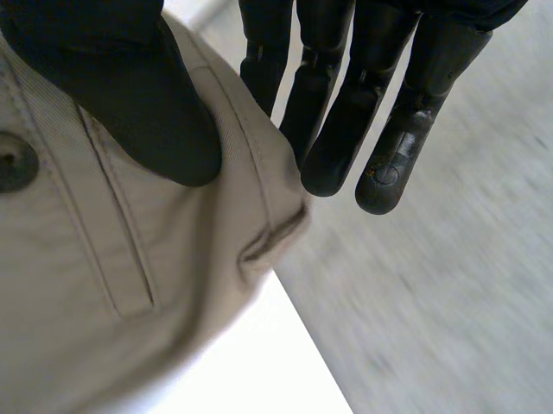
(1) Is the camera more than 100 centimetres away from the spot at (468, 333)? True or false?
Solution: False.
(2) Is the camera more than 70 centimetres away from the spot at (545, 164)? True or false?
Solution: False.
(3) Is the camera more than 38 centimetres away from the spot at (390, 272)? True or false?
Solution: True.
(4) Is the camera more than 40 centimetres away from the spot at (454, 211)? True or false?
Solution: True.
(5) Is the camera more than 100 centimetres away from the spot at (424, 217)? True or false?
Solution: False.
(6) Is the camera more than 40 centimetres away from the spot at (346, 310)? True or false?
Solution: True.
